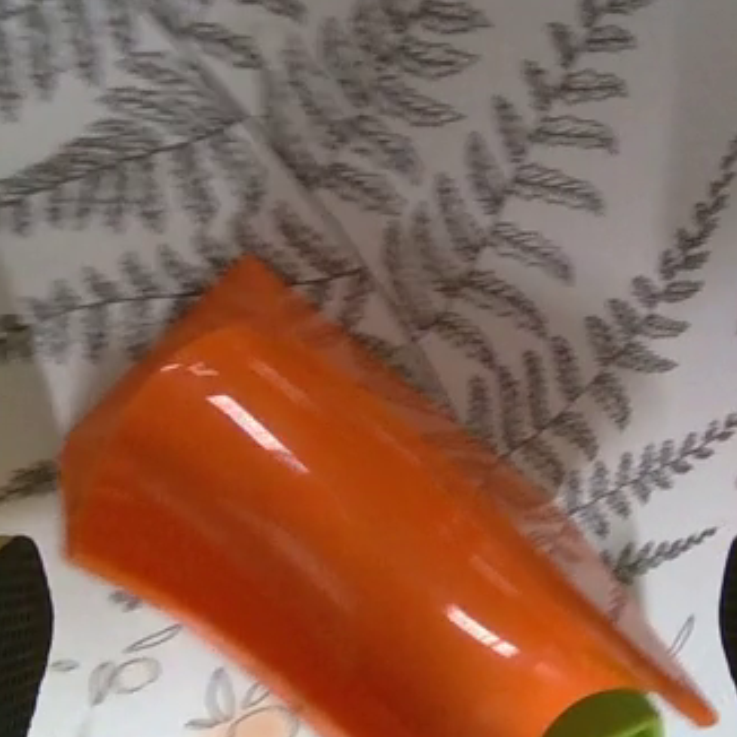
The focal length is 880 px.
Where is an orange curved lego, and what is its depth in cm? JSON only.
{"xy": [261, 482], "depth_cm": 9.2}
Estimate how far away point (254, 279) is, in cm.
9.8
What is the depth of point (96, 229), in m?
0.092
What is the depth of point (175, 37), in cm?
8.6
